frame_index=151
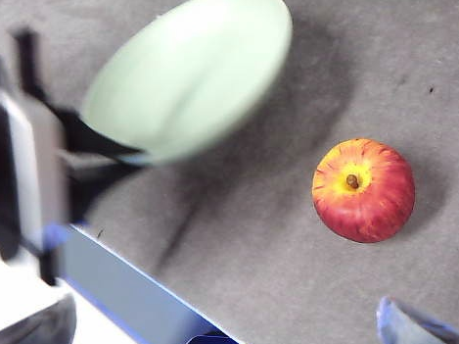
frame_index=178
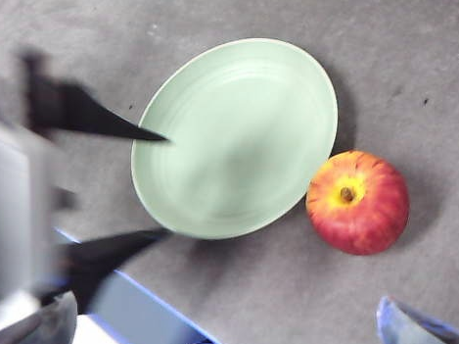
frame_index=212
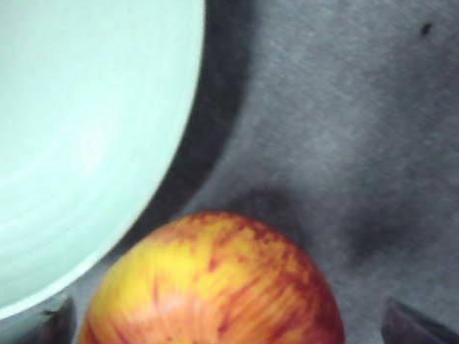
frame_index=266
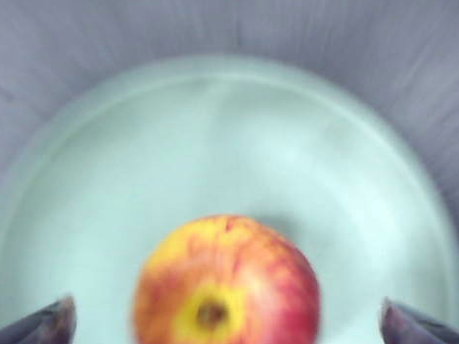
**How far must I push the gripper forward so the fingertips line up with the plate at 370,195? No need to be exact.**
7 cm.

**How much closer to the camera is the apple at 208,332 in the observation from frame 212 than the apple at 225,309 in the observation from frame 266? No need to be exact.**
4 cm.

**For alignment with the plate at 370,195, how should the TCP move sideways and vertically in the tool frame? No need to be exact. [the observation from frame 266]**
Right by 6 cm, up by 1 cm.

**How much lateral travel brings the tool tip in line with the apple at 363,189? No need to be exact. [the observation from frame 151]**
Right by 9 cm.

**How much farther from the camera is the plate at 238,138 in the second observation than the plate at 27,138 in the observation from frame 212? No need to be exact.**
26 cm.

